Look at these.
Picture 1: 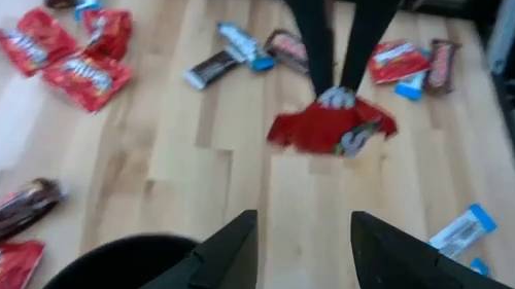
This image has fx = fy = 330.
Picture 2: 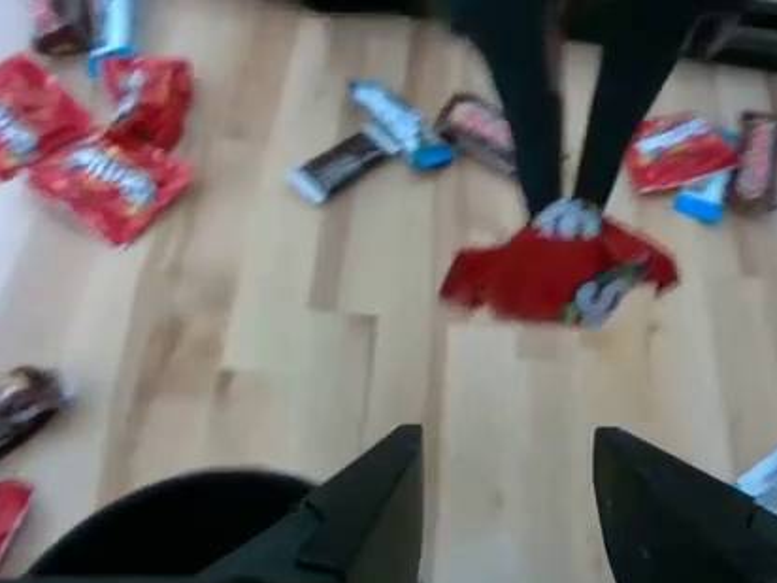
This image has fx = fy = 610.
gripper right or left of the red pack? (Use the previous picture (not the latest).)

right

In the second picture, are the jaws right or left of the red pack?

right

